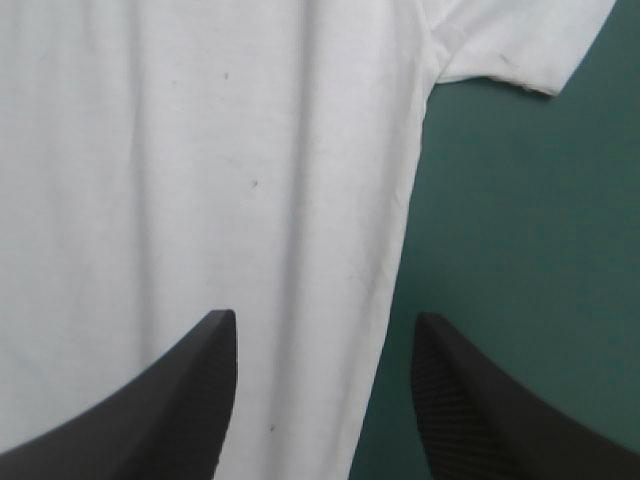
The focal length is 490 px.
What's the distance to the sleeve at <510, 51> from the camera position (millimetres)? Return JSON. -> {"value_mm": 233}
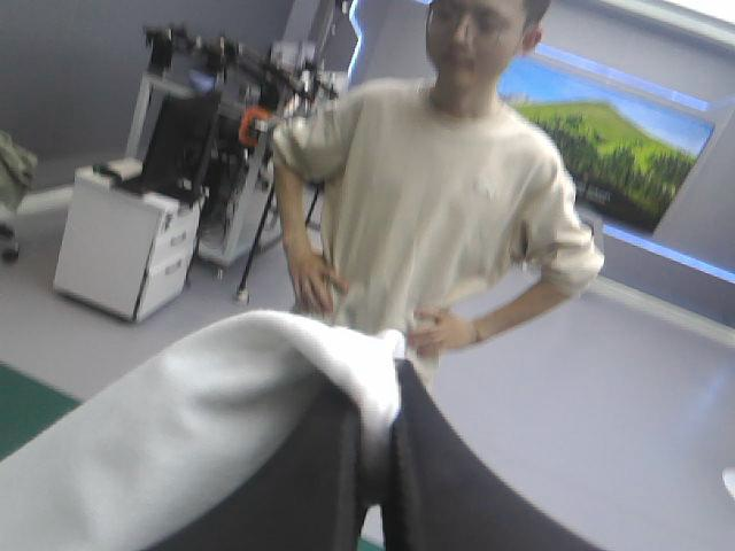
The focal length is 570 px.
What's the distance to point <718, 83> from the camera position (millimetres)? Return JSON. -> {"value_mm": 4539}
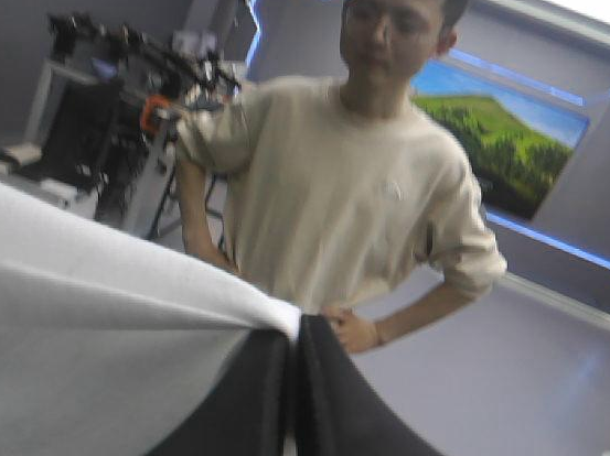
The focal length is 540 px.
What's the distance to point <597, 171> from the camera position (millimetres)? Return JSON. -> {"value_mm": 4673}
